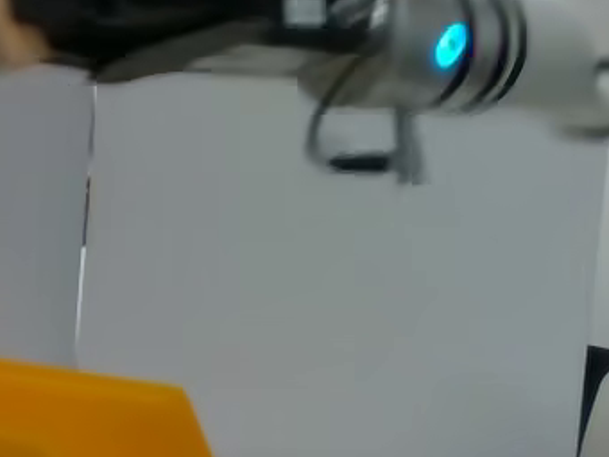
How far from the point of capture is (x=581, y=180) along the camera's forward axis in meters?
0.814

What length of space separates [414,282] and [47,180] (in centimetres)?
29.5

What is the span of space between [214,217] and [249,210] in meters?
0.031

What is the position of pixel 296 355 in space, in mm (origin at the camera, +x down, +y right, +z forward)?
(101, -6, 867)

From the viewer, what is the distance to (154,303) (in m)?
0.895

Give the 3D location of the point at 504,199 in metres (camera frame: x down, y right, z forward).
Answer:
(-0.021, 0.148, 0.826)

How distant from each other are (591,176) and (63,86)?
1.330ft

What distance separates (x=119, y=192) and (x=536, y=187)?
334mm

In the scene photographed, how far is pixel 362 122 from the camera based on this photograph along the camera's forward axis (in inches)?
33.51

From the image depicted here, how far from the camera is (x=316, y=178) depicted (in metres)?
0.861

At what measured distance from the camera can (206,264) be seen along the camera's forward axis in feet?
2.901

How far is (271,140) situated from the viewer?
87.0 centimetres

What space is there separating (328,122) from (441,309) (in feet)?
0.554

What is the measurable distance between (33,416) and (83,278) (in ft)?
1.135

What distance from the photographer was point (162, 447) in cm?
54.8

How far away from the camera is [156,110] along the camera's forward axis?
2.928ft

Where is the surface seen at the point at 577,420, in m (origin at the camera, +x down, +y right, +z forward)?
(0.141, 0.199, 0.816)

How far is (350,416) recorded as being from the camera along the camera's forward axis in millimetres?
856
